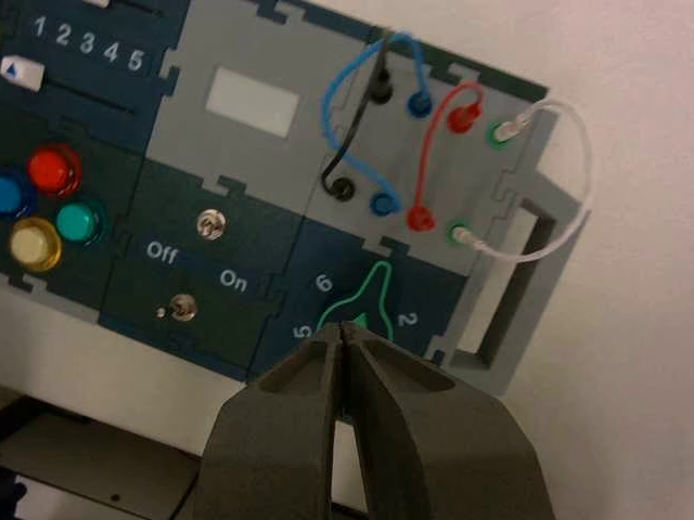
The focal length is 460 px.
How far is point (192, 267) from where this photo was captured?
0.28m

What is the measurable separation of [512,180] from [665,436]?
0.892 ft

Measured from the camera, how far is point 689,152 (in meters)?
0.34

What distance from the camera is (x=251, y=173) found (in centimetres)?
27.0

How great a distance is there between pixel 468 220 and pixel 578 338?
0.555ft

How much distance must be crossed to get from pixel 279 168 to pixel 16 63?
0.524 ft

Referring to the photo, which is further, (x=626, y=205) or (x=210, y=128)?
(x=626, y=205)

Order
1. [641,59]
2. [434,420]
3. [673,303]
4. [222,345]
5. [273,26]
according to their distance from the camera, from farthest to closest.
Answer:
[673,303] > [641,59] > [222,345] > [273,26] > [434,420]

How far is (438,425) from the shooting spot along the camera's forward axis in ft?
0.25

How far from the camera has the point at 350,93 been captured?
262 mm

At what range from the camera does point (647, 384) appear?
0.38m

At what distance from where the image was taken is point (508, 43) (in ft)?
1.06

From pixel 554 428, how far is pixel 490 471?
36.3cm

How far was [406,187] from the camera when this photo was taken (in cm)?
27.0

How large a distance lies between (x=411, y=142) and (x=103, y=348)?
30.5 cm

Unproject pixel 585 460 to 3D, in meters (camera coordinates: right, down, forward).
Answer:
(0.194, 0.165, 0.391)

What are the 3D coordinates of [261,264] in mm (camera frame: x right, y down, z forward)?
(-52, 3, 279)

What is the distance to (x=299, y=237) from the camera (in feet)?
0.90

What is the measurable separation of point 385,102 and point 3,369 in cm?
39.5

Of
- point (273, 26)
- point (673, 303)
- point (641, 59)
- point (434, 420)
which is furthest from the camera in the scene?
point (673, 303)

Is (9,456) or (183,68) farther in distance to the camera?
(9,456)

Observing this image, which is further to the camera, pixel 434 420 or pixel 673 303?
pixel 673 303

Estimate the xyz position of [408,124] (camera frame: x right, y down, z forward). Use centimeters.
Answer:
(3.4, -7.7, 26.4)
